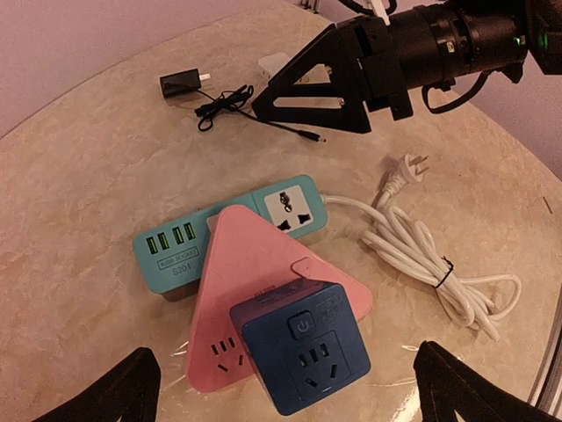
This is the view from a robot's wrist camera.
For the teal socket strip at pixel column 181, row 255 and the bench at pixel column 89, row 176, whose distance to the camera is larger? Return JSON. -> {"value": "bench"}
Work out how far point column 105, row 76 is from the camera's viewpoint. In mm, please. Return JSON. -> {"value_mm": 384}
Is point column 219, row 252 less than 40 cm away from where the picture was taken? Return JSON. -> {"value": true}
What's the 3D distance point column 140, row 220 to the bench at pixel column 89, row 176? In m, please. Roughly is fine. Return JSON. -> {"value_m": 0.09}
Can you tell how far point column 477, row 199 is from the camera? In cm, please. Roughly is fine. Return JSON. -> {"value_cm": 34}
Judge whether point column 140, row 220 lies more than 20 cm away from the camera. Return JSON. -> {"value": true}
